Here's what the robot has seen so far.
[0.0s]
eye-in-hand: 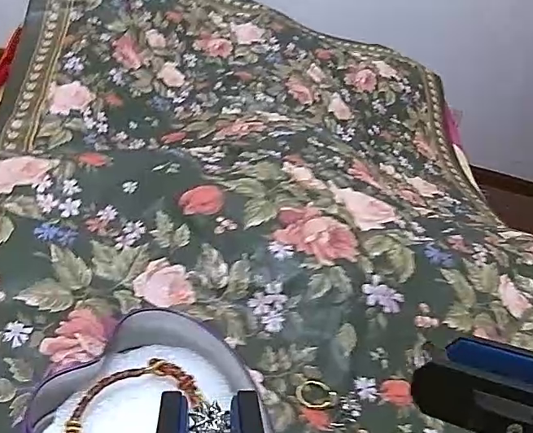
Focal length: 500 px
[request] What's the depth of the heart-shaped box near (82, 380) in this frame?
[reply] About 18.1 cm.
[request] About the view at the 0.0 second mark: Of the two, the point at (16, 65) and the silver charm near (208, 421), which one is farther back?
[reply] The point at (16, 65).
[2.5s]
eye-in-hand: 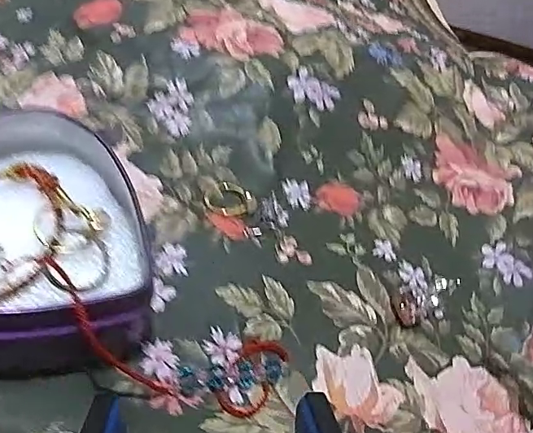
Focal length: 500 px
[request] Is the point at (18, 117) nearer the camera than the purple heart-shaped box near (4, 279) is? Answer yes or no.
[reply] No.
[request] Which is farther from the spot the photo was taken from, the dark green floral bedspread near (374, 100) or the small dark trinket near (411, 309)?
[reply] The dark green floral bedspread.
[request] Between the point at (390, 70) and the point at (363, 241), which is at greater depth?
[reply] The point at (390, 70).
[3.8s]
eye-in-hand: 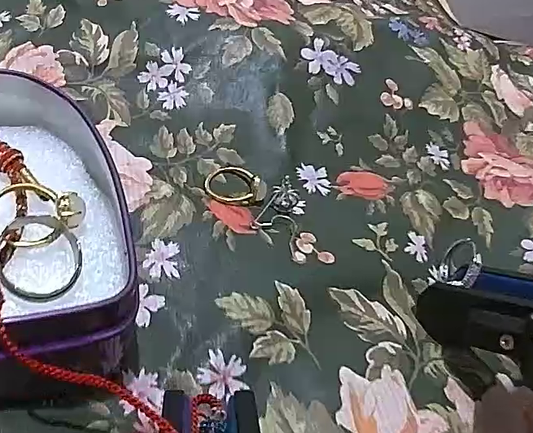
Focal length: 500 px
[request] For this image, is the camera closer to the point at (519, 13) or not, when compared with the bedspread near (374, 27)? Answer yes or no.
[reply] No.
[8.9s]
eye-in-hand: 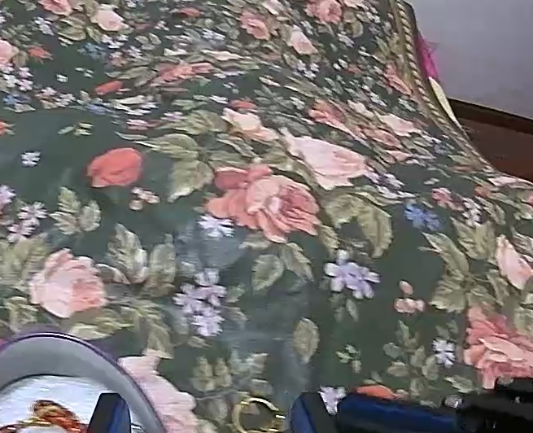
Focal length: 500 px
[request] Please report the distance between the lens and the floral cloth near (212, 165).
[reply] About 26.5 cm.
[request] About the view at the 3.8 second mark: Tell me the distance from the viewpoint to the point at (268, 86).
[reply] About 20.7 cm.
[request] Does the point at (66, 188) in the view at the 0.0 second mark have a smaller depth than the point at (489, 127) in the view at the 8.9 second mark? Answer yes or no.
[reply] Yes.
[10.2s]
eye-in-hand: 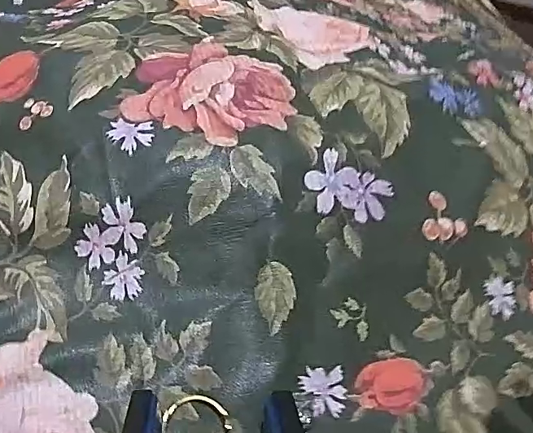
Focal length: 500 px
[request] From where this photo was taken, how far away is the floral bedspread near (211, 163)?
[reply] About 14.9 cm.
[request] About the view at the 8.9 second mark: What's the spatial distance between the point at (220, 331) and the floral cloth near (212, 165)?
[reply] About 9.3 cm.
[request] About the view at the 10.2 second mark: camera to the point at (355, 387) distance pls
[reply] About 13.6 cm.
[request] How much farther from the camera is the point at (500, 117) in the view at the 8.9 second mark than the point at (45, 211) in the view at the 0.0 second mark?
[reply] 184.0 cm.
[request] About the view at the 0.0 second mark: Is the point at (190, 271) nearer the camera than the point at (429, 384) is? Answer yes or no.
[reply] No.
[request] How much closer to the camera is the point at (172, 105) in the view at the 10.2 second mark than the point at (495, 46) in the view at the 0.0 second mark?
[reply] 155.8 cm.
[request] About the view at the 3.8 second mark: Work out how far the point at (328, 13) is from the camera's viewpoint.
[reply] About 25.1 cm.
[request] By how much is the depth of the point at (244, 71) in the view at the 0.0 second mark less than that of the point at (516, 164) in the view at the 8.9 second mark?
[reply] 125.8 cm.
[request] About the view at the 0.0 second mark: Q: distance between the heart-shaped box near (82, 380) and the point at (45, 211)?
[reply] About 14.5 cm.
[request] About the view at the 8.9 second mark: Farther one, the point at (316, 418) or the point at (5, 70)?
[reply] The point at (5, 70).
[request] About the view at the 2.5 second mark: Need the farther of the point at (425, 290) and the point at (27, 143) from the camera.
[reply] The point at (425, 290).
